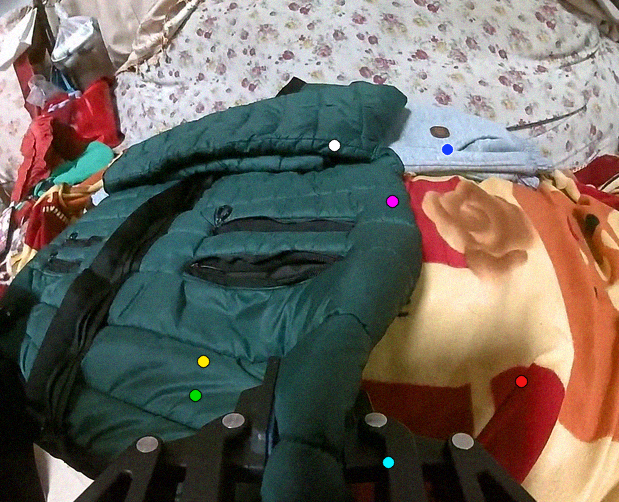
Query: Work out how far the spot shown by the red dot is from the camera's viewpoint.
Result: The distance from the camera to the spot shown by the red dot is 9.4 centimeters.
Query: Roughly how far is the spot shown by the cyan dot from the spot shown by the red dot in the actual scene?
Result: Going straight from the spot shown by the cyan dot to the spot shown by the red dot covers 8.8 centimeters.
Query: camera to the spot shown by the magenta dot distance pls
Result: From where the picture was taken, the spot shown by the magenta dot is about 20.9 centimeters away.
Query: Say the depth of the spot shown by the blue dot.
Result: Measured from the camera, the spot shown by the blue dot is 31.7 centimeters away.
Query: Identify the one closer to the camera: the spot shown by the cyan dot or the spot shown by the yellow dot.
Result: Of the spot shown by the cyan dot and the spot shown by the yellow dot, the shallower in depth is the spot shown by the cyan dot.
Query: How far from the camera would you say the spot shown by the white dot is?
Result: The spot shown by the white dot sits 30.1 centimeters from the camera.
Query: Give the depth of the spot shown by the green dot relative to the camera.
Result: Along the camera's viewing axis, the spot shown by the green dot is 13.1 centimeters out.
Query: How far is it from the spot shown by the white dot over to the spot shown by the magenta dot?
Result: distance from the spot shown by the white dot to the spot shown by the magenta dot is roughly 12.5 centimeters
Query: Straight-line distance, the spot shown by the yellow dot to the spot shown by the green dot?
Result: As the crow flies, the spot shown by the yellow dot to the spot shown by the green dot is 2.1 centimeters.
